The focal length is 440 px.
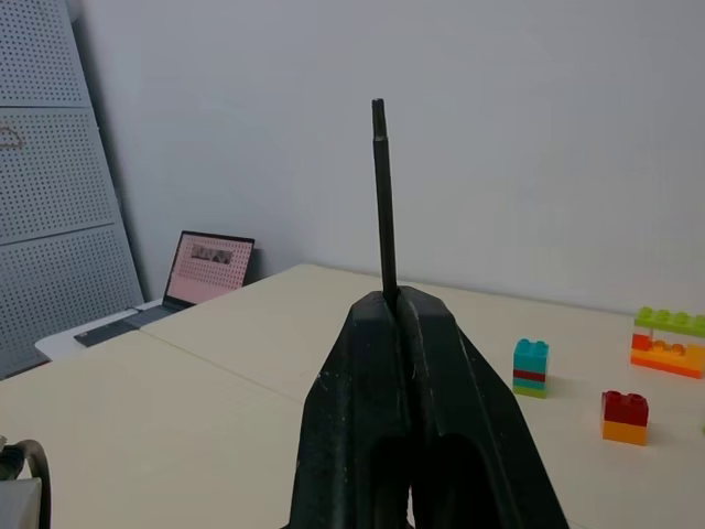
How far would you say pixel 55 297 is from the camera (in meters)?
1.152

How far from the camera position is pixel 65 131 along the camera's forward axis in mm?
1144

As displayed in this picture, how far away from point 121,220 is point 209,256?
0.444m

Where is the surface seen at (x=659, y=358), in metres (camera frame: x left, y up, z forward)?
(-0.327, -0.096, 0.452)

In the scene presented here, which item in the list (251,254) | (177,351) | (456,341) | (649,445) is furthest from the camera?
(251,254)

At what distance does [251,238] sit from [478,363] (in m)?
0.943

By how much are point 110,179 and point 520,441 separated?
1.414 metres

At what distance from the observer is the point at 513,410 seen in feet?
0.211

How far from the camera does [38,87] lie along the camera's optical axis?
1.089m

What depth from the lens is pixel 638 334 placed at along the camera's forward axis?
0.457 m

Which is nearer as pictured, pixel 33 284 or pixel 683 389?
pixel 683 389

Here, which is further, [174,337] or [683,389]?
[174,337]

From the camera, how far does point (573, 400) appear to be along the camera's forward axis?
41.3 centimetres

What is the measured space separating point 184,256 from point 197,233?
0.066m

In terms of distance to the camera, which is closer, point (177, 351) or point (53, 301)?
point (177, 351)

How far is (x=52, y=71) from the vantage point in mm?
1110

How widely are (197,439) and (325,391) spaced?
0.397 meters

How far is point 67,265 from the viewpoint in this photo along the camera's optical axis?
1170mm

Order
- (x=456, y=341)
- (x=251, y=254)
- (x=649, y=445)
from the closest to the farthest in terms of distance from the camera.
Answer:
(x=456, y=341)
(x=649, y=445)
(x=251, y=254)

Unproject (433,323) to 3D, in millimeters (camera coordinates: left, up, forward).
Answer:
(-15, -10, 77)

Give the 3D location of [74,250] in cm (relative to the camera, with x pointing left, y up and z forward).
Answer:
(75.2, 4.6, 117.9)

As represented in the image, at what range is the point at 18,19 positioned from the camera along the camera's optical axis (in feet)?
3.438

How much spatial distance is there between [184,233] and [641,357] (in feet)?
3.210
